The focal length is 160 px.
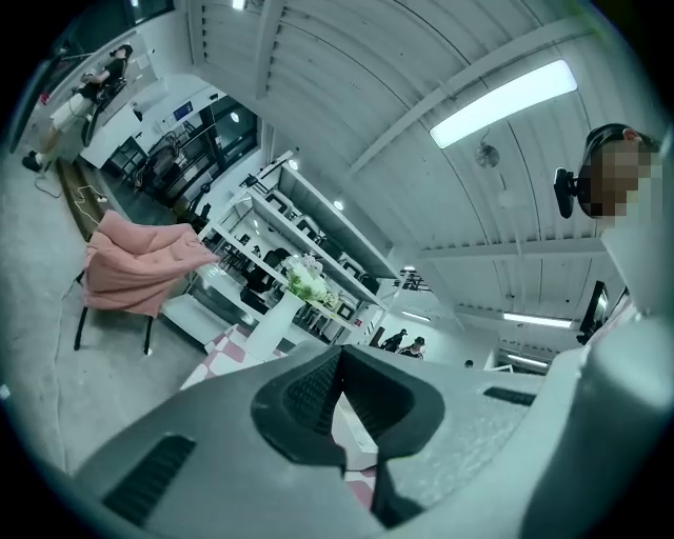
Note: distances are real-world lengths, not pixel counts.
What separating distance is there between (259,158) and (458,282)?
9486 millimetres

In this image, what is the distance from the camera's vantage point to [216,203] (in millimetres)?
5893

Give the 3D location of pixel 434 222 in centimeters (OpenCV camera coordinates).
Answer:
(150.3, -69.6, 223.1)

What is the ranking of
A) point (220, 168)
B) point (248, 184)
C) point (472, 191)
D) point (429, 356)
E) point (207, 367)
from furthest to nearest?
point (220, 168) → point (429, 356) → point (472, 191) → point (248, 184) → point (207, 367)

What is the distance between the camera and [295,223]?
1.614m

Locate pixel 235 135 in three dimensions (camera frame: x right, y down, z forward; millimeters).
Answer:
(-3954, -5068, 4417)

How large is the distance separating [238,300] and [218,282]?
0.826ft

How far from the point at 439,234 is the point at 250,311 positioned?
282.1 centimetres

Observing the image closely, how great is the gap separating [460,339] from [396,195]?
4471 millimetres

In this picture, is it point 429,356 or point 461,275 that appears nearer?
point 461,275

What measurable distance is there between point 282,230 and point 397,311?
572.5 cm

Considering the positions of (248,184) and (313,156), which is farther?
(313,156)

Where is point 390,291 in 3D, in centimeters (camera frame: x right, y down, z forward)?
(77.8, 36.4, 231.6)

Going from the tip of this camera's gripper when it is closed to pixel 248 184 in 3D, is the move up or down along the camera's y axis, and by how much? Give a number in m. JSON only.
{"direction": "up", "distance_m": 0.793}

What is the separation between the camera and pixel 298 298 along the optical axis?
51.2cm

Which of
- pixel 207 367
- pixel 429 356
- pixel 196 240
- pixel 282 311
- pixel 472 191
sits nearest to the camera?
pixel 207 367

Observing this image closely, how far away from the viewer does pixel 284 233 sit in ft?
5.729

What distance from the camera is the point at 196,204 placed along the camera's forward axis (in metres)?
2.322

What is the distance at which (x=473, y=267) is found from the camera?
2362mm

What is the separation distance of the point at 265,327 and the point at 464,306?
466.7 centimetres

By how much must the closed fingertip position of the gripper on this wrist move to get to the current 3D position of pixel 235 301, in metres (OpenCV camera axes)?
(-0.871, 0.238, 1.074)

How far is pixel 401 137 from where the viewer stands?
1.462 meters

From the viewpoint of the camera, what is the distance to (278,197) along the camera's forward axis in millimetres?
1553

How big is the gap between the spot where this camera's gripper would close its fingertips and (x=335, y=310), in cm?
170.3

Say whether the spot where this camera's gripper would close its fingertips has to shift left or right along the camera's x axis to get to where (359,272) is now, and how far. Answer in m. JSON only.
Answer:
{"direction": "right", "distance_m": 0.253}

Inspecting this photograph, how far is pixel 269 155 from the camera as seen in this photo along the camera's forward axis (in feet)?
21.283
